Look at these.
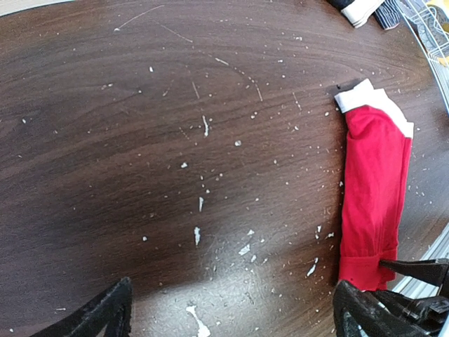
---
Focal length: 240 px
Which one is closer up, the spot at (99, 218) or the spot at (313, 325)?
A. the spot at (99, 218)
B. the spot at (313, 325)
A. the spot at (99, 218)
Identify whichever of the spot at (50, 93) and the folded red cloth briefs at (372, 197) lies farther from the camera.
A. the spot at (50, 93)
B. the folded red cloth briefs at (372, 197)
B. the folded red cloth briefs at (372, 197)
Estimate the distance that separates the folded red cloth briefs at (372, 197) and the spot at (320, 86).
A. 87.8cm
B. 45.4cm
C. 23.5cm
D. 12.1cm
D. 12.1cm
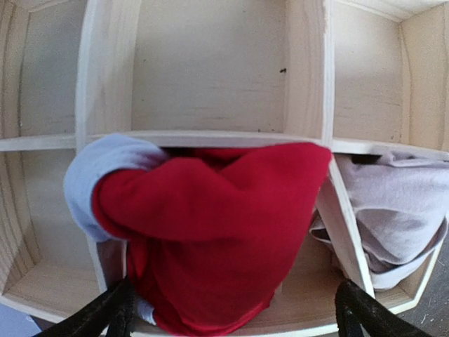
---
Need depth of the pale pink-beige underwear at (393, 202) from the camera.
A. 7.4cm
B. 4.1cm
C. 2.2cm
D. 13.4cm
A. 7.4cm
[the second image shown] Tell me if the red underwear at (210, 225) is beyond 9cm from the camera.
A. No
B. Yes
A. No
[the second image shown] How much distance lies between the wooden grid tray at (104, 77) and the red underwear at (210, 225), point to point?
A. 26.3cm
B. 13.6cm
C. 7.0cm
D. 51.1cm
C. 7.0cm
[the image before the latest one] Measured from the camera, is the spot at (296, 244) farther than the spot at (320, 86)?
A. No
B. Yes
A. No
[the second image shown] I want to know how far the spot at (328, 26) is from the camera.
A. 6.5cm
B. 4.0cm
A. 6.5cm
